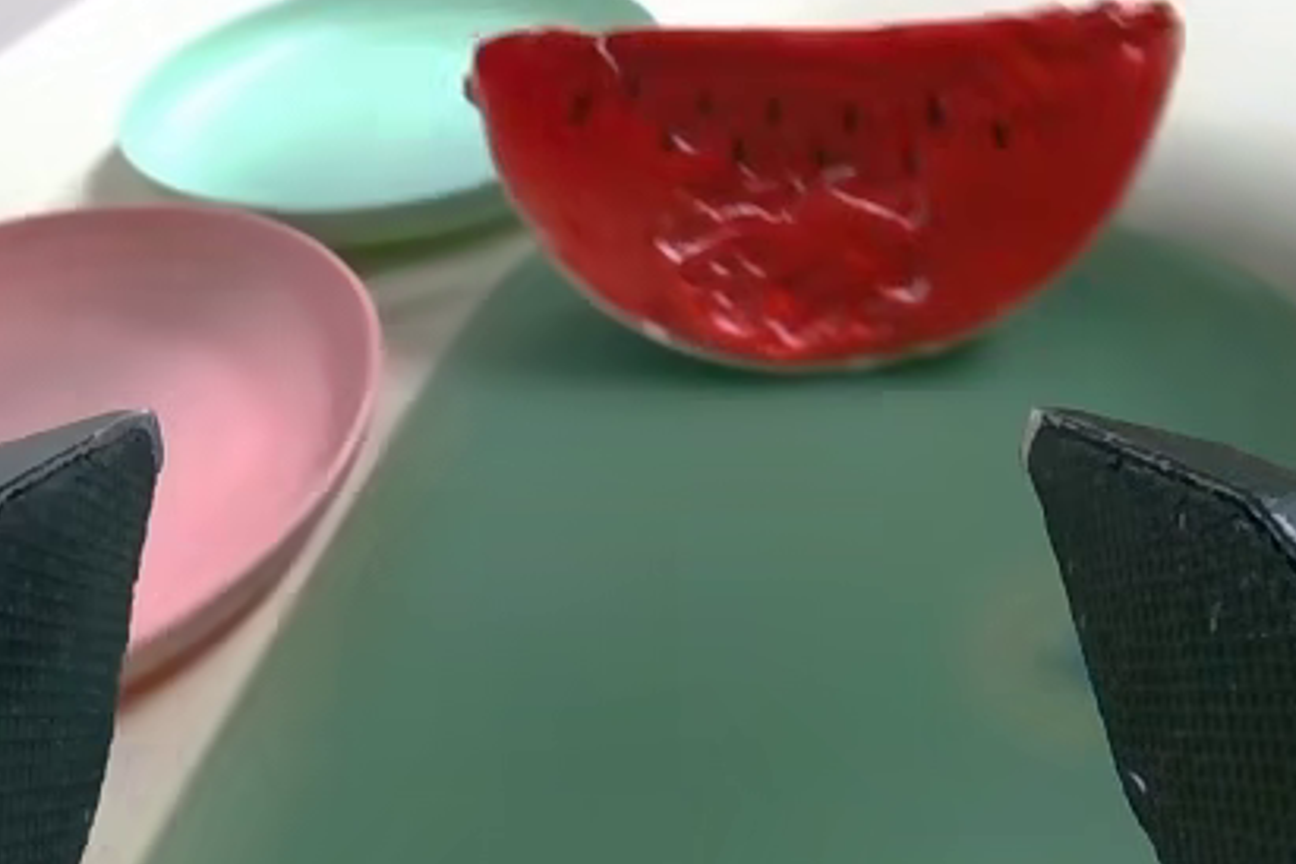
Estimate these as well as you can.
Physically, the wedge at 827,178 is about 0.14 m in length.
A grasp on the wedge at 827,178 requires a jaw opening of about 0.08 m.
